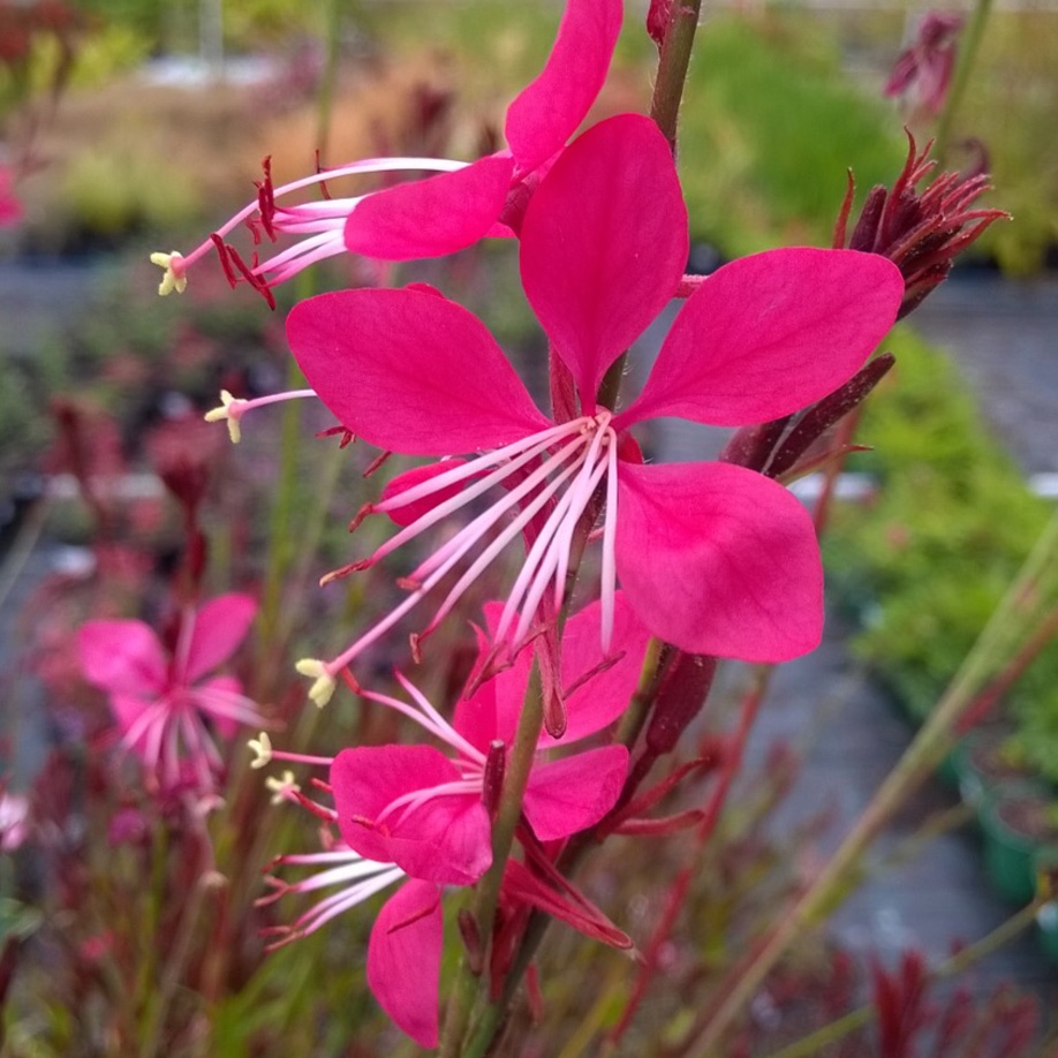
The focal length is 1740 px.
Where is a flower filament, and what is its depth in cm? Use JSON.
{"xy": [530, 508], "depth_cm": 9.8}
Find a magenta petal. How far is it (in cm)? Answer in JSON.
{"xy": [771, 337], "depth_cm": 9.5}
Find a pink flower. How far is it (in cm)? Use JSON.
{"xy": [591, 456], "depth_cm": 9.7}
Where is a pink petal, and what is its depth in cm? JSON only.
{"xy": [604, 243], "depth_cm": 9.5}
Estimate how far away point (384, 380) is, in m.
0.097
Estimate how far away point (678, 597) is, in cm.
9.4
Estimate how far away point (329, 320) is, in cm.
9.5
